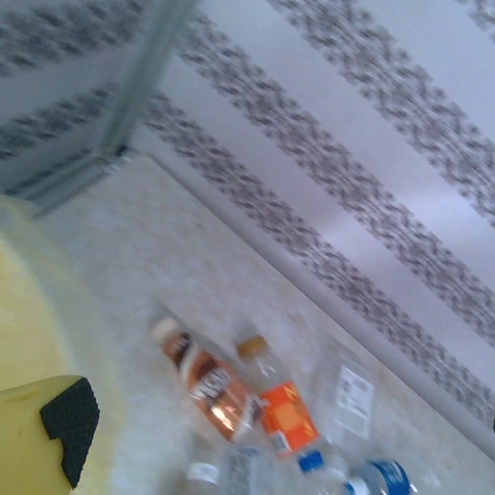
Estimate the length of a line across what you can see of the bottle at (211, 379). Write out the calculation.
True size ≈ 19.7 cm
Edge pixels: (158, 306), (249, 431)
Size in the image = √((249 - 158)² + (431 - 306)²) = 155 px
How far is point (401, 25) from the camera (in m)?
0.439
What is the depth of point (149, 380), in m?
0.474
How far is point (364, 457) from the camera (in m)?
0.597
